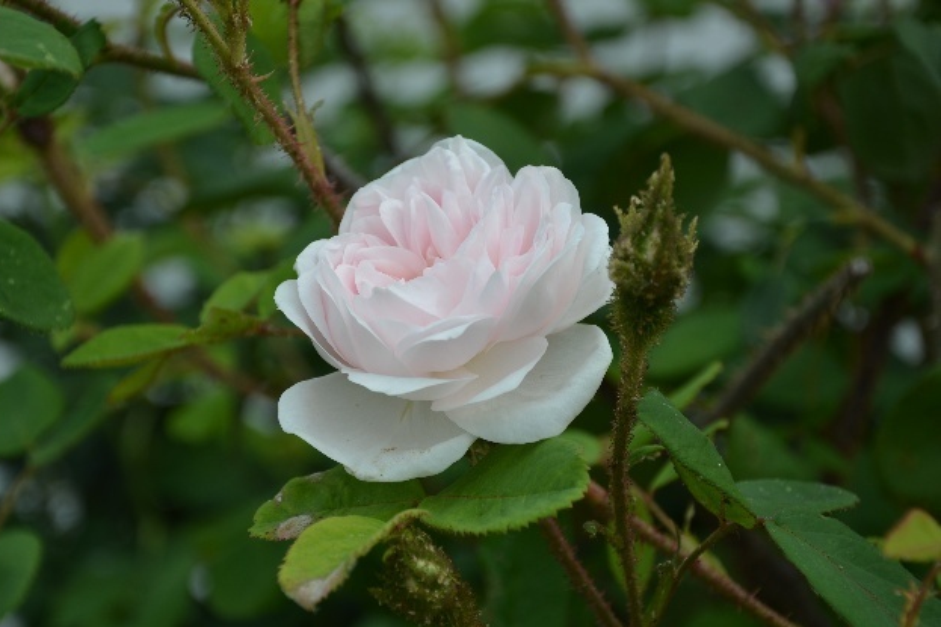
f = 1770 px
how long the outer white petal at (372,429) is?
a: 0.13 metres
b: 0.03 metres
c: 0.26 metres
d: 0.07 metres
b
